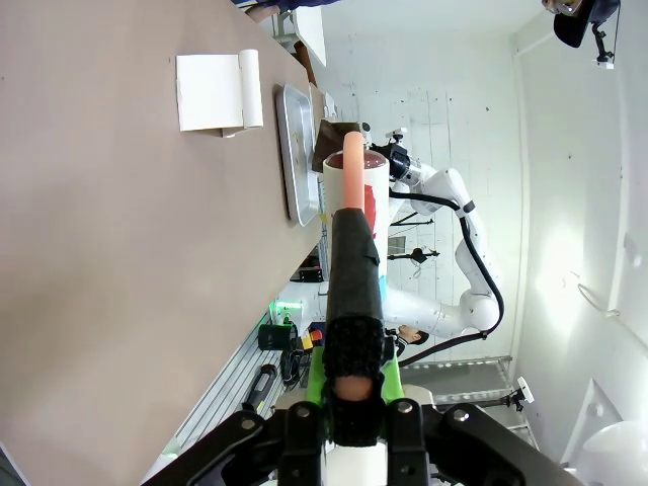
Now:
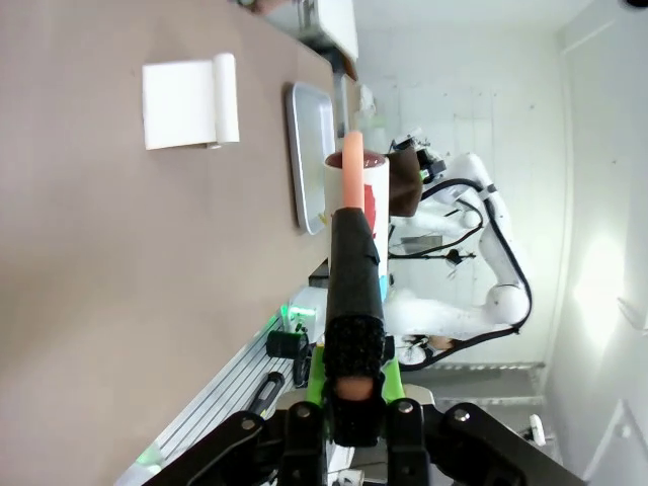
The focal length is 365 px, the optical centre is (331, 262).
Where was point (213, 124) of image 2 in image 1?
[239, 110]
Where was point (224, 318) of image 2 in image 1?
[238, 297]
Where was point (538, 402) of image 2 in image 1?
[508, 393]
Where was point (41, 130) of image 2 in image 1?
[99, 97]
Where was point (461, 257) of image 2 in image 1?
[425, 255]
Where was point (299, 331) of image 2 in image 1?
[287, 324]
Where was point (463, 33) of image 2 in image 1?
[419, 41]
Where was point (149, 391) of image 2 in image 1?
[183, 362]
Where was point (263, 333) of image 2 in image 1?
[255, 327]
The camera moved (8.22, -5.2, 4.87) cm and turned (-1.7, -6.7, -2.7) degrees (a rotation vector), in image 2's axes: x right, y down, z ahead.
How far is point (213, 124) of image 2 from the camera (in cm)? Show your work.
Same point in image 1: (239, 110)
Lens distortion: too large to triangulate
Depth by eye ≈ 39.6 cm
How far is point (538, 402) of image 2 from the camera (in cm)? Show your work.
Same point in image 1: (508, 393)
Lens distortion: too large to triangulate
Depth by eye ≈ 339.2 cm
